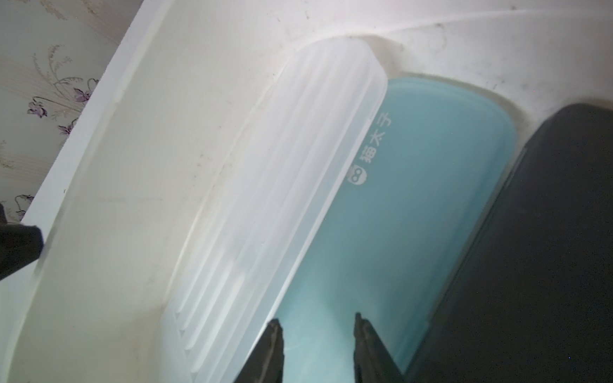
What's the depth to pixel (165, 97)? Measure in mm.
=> It's about 155 millimetres away.
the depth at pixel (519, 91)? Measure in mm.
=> I'd estimate 107 millimetres.
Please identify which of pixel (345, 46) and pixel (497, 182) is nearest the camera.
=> It looks like pixel (497, 182) is nearer.
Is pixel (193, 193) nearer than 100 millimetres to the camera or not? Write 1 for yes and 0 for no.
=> 0
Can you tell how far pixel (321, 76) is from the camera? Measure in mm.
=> The camera is 154 millimetres from pixel (321, 76).
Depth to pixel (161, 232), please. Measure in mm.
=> 181 millimetres or so.
